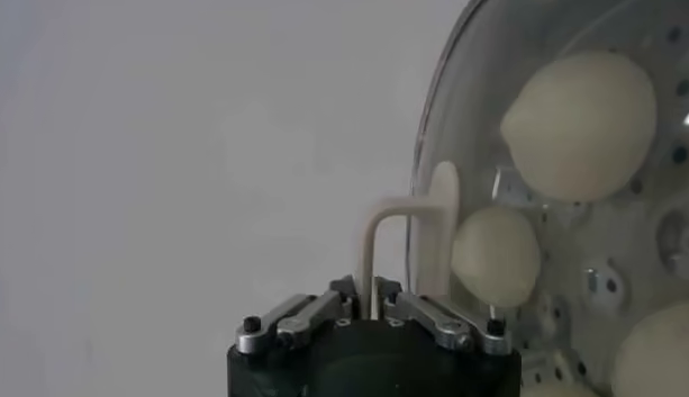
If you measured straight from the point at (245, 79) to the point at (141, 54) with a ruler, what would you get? 121mm
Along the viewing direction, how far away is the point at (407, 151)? 454mm
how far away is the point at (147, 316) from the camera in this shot 471mm
